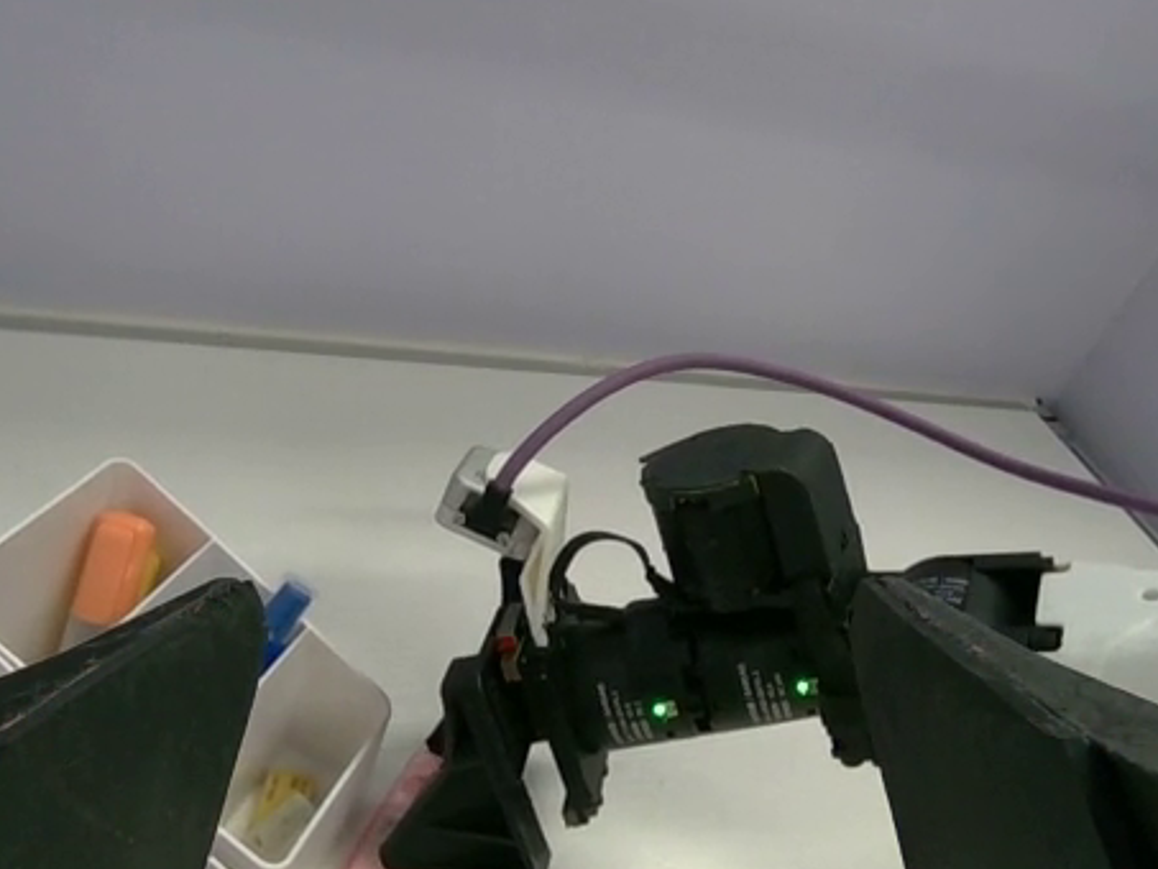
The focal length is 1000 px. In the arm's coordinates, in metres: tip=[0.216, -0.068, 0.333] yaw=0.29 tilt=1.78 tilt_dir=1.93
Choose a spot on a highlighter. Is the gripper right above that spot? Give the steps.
Highlighter: pixel (121, 561)
Spot straight below the gripper: below the image
Gap right in the image ~ -0.125 m
Gap up in the image ~ 0.178 m
Image right, in the arm's axes = (cos(yaw), sin(yaw)) = (cos(0.29), sin(0.29)) = (0.958, 0.286)
Image up, in the arm's axes = (-sin(yaw), cos(yaw)) = (-0.286, 0.958)
Move = gap right * image right + gap up * image up = -0.125 * (0.958, 0.286) + 0.178 * (-0.286, 0.958) = (-0.171, 0.135) m
Target = tip + move = (0.216, -0.068) + (-0.171, 0.135) = (0.045, 0.067) m
Length of the move = sqrt((-0.171)**2 + 0.135**2) = 0.218 m
Lined up (within 0.02 m)? 0.218 >= 0.02, so no
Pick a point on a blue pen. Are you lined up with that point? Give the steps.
Blue pen: pixel (292, 599)
Spot straight below the gripper: below the image
Gap right in the image ~ -0.059 m
Gap up in the image ~ 0.183 m
Image right, in the arm's axes = (cos(yaw), sin(yaw)) = (cos(0.29), sin(0.29)) = (0.958, 0.286)
Image up, in the arm's axes = (-sin(yaw), cos(yaw)) = (-0.286, 0.958)
Move = gap right * image right + gap up * image up = -0.059 * (0.958, 0.286) + 0.183 * (-0.286, 0.958) = (-0.109, 0.158) m
Target = tip + move = (0.216, -0.068) + (-0.109, 0.158) = (0.107, 0.090) m
Length of the move = sqrt((-0.109)**2 + 0.158**2) = 0.192 m
Lined up (within 0.02 m)? 0.192 >= 0.02, so no
